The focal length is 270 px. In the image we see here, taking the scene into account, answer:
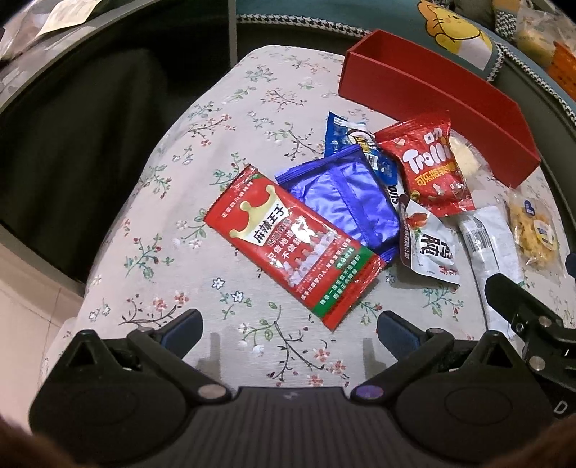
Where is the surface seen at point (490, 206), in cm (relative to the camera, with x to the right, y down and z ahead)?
(22.5, -5.0, 23.8)

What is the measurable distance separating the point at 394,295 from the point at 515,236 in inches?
7.51

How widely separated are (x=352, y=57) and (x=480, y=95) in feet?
0.899

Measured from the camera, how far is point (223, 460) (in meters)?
0.036

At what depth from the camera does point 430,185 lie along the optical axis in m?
0.215

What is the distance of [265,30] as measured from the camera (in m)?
0.482

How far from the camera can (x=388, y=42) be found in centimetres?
33.9

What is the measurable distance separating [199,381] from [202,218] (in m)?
0.175

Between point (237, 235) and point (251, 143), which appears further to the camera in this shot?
point (251, 143)

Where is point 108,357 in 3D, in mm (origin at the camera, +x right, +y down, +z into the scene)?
(-55, 32, 62)

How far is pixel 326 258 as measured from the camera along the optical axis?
0.192m

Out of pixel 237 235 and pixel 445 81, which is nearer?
pixel 237 235

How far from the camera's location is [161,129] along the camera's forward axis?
44.9 centimetres

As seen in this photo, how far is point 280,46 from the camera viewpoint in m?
0.380

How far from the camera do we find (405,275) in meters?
0.214

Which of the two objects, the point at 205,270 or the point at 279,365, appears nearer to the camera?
the point at 279,365

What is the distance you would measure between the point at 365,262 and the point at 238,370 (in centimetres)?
11.8

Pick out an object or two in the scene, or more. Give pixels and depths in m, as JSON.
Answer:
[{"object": "red Trolli gummy bag", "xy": [430, 166], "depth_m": 0.218}, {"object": "open red rectangular box", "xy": [432, 94], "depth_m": 0.244}, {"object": "floral-patterned tablecloth", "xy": [230, 119], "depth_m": 0.276}, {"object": "shiny purple foil pouch", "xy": [342, 202], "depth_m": 0.206}]
